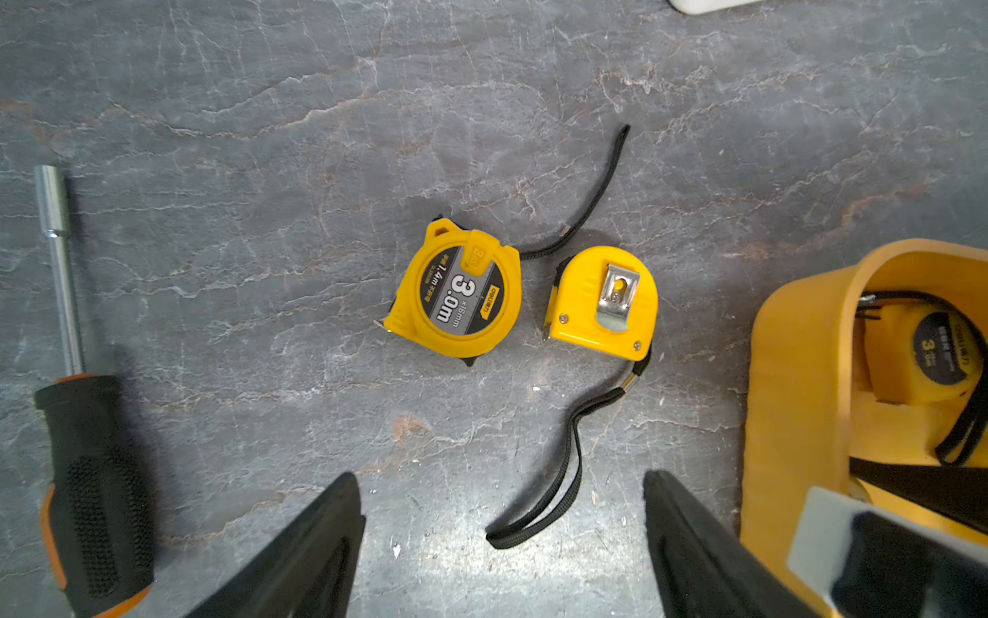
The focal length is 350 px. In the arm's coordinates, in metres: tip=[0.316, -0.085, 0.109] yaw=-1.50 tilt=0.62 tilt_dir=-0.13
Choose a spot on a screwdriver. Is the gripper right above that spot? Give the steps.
Screwdriver: pixel (98, 531)
Where the gripper would land: (474, 422)
Offset right in the picture ≈ -0.157 m
Offset up in the picture ≈ -0.032 m
Picture right, in the arm's axes = (cos(yaw), sin(yaw)) = (cos(-1.50), sin(-1.50)) = (0.071, -0.997)
Picture up, in the arm's axes = (-sin(yaw), cos(yaw)) = (0.997, 0.071)
Move = offset right × picture right + offset up × picture up = -0.157 × (0.071, -0.997) + (-0.032) × (0.997, 0.071) = (-0.043, 0.154) m
Target = tip + move = (0.316, -0.085) + (-0.043, 0.154) = (0.273, 0.069) m
Distance to move = √((-0.043)² + 0.154²) = 0.160 m
Lined up (within 0.02 m)? 0.160 ≥ 0.02, so no
